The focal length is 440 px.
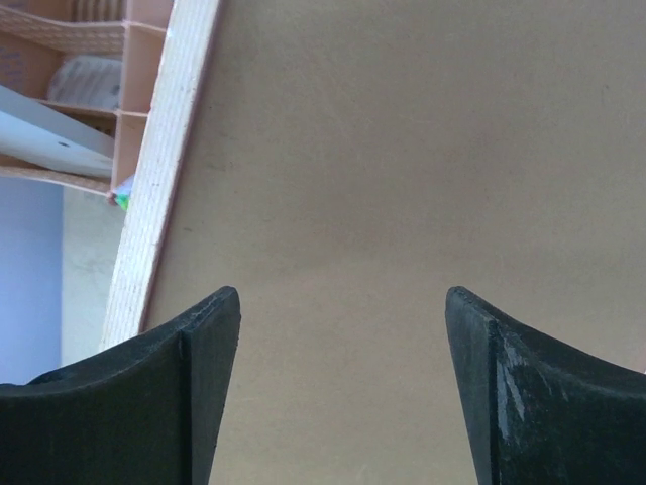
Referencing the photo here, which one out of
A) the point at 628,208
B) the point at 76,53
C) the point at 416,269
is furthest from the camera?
the point at 76,53

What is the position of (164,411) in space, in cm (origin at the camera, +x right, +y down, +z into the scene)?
(-3.2, 3.4, 8.9)

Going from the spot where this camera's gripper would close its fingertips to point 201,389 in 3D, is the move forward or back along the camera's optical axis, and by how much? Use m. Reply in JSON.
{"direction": "back", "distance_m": 0.039}

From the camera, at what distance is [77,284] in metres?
0.626

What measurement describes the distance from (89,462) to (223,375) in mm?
66

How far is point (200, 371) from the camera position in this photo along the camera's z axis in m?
0.110

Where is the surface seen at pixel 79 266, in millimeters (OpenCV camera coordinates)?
(-336, 33, 621)

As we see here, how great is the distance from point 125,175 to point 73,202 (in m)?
0.248

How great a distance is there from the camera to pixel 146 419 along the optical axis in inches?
3.22

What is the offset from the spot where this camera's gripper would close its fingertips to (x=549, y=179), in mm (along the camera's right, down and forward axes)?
(111, -51, 73)

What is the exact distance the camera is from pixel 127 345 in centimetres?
9.7

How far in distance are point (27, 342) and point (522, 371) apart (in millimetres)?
735

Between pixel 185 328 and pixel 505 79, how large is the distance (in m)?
0.180

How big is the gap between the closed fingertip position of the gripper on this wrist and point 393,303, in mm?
75

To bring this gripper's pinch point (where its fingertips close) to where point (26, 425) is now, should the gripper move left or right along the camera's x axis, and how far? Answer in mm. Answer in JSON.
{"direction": "left", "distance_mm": 42}

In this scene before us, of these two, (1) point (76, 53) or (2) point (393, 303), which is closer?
(2) point (393, 303)

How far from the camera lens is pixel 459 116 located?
0.200m

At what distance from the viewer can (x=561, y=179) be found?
0.734ft

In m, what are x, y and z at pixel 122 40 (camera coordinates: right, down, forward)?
(-0.215, -0.216, 0.484)

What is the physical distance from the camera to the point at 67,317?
642 mm

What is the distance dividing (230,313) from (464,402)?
0.247 ft

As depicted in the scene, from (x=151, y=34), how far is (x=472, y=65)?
13.27 inches

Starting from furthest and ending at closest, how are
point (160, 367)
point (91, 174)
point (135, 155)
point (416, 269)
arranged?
point (91, 174) → point (135, 155) → point (416, 269) → point (160, 367)

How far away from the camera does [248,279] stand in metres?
0.197

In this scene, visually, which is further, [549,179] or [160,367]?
[549,179]

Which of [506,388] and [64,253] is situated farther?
[64,253]

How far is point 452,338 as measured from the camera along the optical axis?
14.0cm
